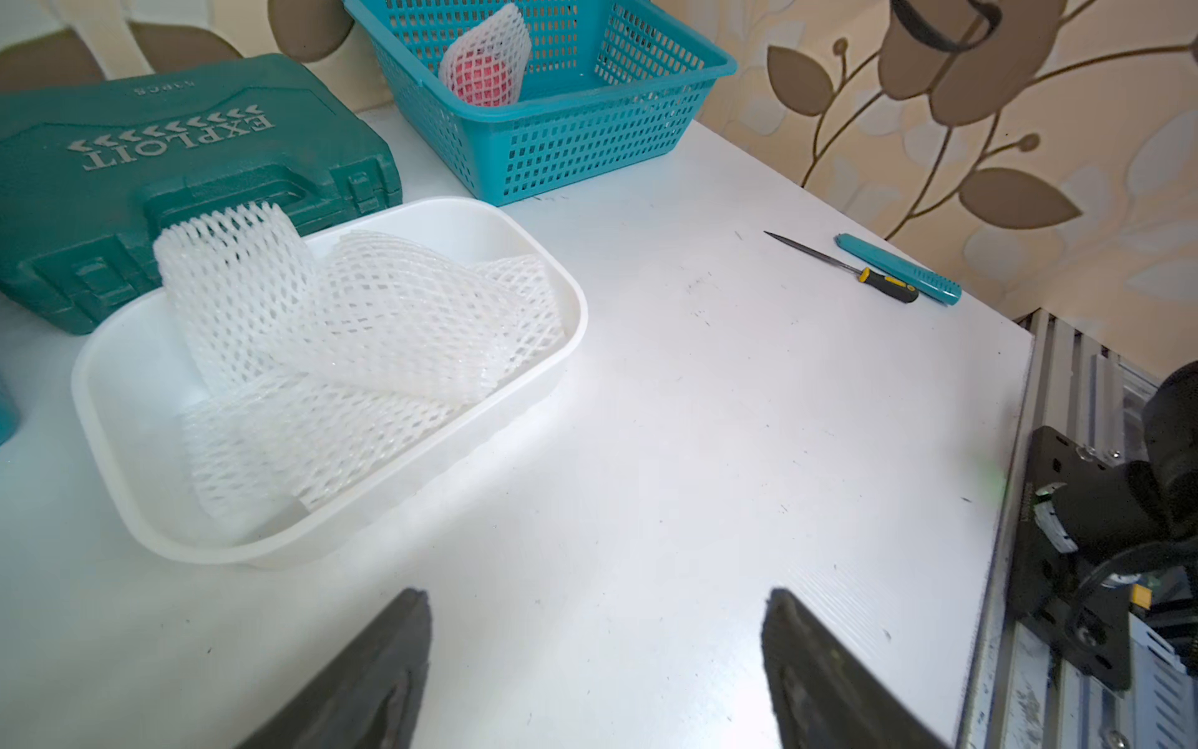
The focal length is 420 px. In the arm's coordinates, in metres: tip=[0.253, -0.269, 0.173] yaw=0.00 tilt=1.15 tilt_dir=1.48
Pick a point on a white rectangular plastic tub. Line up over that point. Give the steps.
White rectangular plastic tub: at (135, 381)
Where the gripper would land: (536, 676)
Gap right in the picture: about -0.225 m
Gap up in the picture: about 0.115 m
Picture right, in the arm's axes = (cos(yaw), sin(yaw)) = (cos(0.00), sin(0.00)) = (1.000, 0.000)
Picture up, in the arm's axes = (-sin(yaw), cos(yaw)) = (0.000, 1.000)
Move = gap right * picture right + gap up * picture up = -0.225 * (1.000, 0.000) + 0.115 * (0.000, 1.000) = (-0.225, 0.115) m
Target = tip + move = (0.253, -0.269) + (-0.225, 0.115) = (0.028, -0.154) m
Distance to move = sqrt((-0.225)^2 + 0.115^2) = 0.253 m
Lined up to begin with (within 0.02 m)? 0.253 >= 0.02, so no
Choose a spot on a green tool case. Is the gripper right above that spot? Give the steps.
Green tool case: at (122, 157)
Where the gripper would land: (536, 676)
Gap right in the picture: about -0.310 m
Gap up in the picture: about 0.266 m
Picture right, in the arm's axes = (cos(yaw), sin(yaw)) = (cos(0.00), sin(0.00)) = (1.000, 0.000)
Picture up, in the arm's axes = (-sin(yaw), cos(yaw)) = (0.000, 1.000)
Move = gap right * picture right + gap up * picture up = -0.310 * (1.000, 0.000) + 0.266 * (0.000, 1.000) = (-0.310, 0.266) m
Target = tip + move = (0.253, -0.269) + (-0.310, 0.266) = (-0.057, -0.003) m
Distance to move = sqrt((-0.310)^2 + 0.266^2) = 0.408 m
Lined up (within 0.02 m)? 0.408 >= 0.02, so no
